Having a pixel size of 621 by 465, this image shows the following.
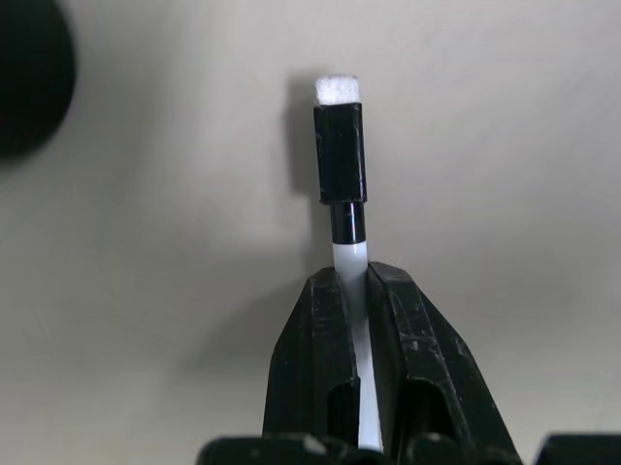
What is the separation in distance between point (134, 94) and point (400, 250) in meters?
0.082

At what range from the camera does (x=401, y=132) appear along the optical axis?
0.101 m

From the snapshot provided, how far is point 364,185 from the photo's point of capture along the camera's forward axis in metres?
0.089

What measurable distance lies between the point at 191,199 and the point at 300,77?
0.043 metres

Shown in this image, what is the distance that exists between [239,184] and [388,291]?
0.050 m

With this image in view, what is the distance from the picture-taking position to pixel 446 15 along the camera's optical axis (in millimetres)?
96

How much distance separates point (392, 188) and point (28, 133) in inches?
3.78

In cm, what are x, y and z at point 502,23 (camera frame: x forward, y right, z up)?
(9.7, 4.9, 5.6)

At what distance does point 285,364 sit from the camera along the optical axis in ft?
0.215

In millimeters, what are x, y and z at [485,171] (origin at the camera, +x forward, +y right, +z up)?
(104, 48, 18)

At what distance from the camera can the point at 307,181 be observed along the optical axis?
4.08 inches

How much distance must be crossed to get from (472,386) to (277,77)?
0.272ft

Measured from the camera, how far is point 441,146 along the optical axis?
4.04 inches

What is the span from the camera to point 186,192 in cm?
10.4

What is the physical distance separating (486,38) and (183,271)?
10.3 cm

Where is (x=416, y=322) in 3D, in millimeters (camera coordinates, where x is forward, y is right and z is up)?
(70, 19, -15)

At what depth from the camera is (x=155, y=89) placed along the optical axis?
0.098 metres

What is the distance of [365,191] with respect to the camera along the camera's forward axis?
89 mm
